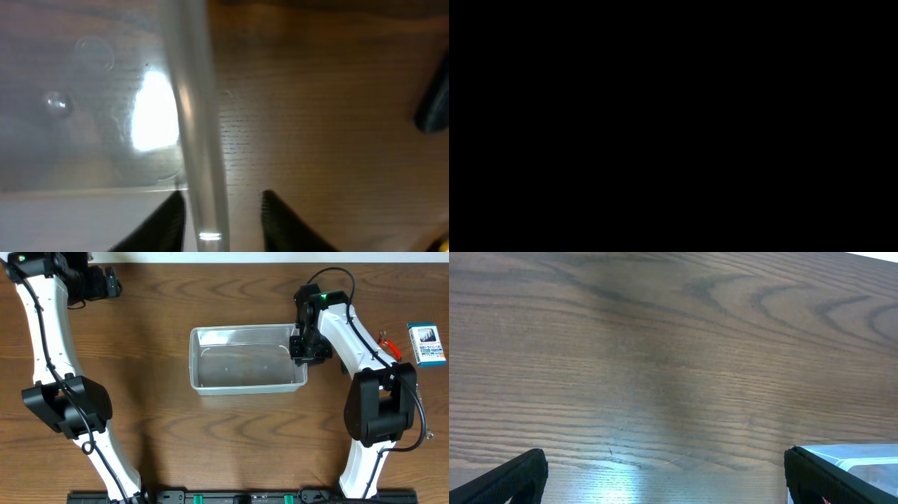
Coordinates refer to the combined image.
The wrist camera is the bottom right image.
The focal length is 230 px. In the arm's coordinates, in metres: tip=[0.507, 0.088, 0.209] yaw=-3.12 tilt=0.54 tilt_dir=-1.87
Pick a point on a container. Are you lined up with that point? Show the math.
Container: pixel (863, 458)
Spot straight below the gripper: (644, 411)
Error right in the image ≈ 0.355 m
Error up in the image ≈ -0.080 m
Image right, in the arm's axes = (cos(yaw), sin(yaw)) = (cos(-3.12), sin(-3.12)) = (-1.000, -0.022)
Image up, in the arm's axes = (-sin(yaw), cos(yaw)) = (0.022, -1.000)
Move = error right × image right + error up × image up = 0.355 × (-1.000, -0.022) + (-0.080) × (0.022, -1.000) = (-0.357, 0.072) m
Goal = tip + move = (0.507, 0.088) + (-0.357, 0.072) = (0.150, 0.160) m
Distance to move = √((-0.357)² + 0.072²) = 0.364 m
Lined up (within 0.02 m)? 0.364 ≥ 0.02, so no
